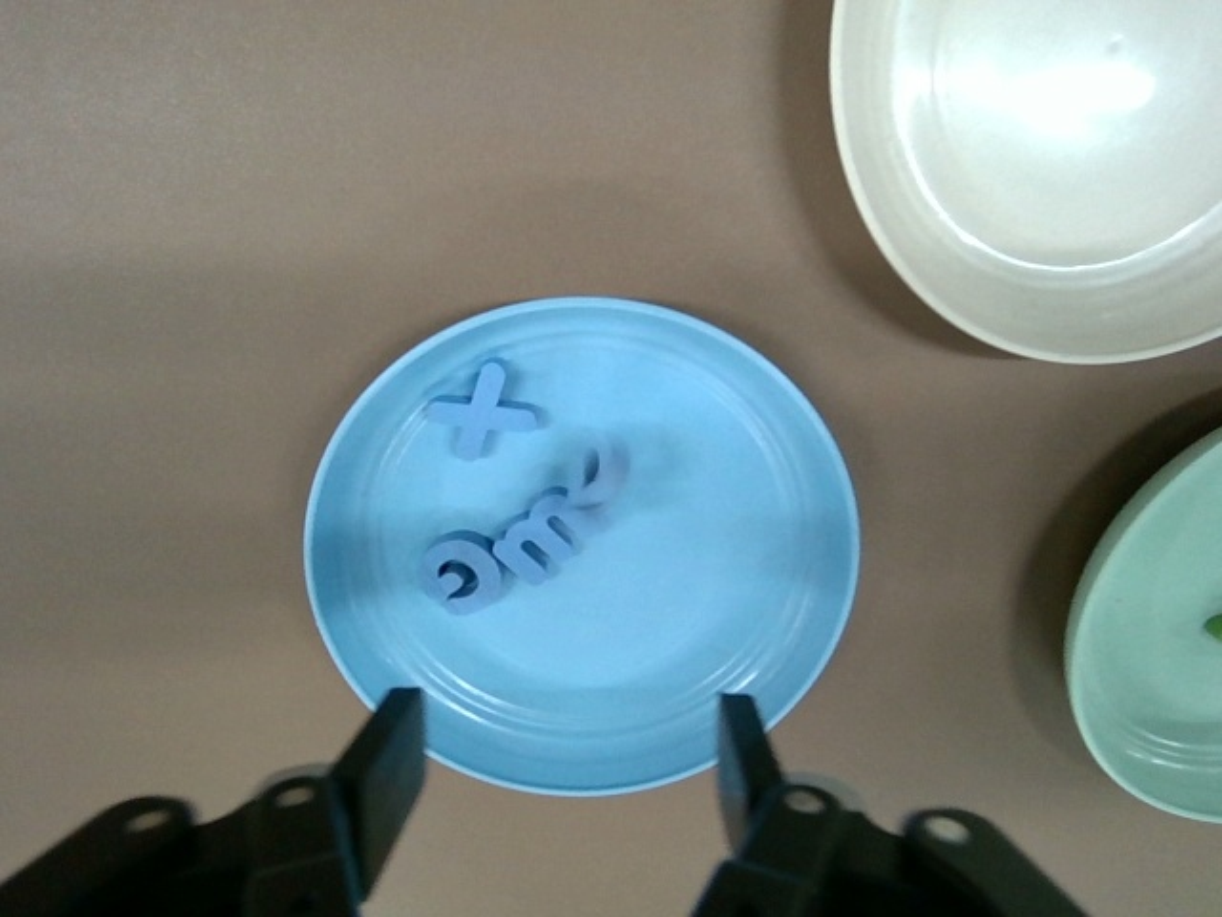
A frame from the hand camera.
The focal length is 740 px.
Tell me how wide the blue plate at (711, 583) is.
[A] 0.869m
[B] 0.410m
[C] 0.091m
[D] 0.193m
[D] 0.193m
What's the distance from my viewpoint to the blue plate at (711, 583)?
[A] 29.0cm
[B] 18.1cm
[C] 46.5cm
[A] 29.0cm
